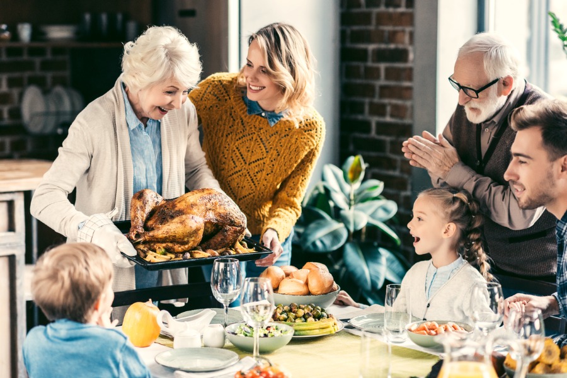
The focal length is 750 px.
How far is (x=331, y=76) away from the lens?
4.16 m

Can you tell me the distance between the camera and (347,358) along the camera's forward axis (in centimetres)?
183

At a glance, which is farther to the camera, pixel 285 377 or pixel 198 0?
pixel 198 0

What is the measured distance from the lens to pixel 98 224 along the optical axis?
6.98 feet

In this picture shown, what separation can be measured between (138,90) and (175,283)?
685 mm

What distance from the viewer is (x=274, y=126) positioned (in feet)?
8.99

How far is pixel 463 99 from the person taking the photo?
238cm

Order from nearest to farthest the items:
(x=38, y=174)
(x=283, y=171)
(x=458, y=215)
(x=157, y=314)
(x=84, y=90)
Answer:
(x=157, y=314) → (x=458, y=215) → (x=283, y=171) → (x=38, y=174) → (x=84, y=90)

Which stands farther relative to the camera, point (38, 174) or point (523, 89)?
point (38, 174)

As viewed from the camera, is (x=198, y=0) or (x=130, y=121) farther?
(x=198, y=0)

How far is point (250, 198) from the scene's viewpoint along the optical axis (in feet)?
9.07

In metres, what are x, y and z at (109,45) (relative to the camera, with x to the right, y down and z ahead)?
(-1.03, -0.85, 4.42)

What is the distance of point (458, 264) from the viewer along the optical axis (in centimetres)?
226

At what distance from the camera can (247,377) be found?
1.57 meters

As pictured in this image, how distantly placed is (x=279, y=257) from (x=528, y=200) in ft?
3.67

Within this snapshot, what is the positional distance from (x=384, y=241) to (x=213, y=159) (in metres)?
1.55

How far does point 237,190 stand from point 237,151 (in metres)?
0.15

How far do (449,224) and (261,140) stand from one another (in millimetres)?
789

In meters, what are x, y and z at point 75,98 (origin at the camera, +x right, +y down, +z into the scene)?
(-1.30, -0.57, 4.69)

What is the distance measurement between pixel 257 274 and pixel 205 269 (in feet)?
0.66

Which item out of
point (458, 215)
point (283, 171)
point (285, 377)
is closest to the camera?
point (285, 377)

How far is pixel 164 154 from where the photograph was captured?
8.15 ft

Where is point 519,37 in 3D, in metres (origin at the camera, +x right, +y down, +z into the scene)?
(1.19, -0.76, 3.76)
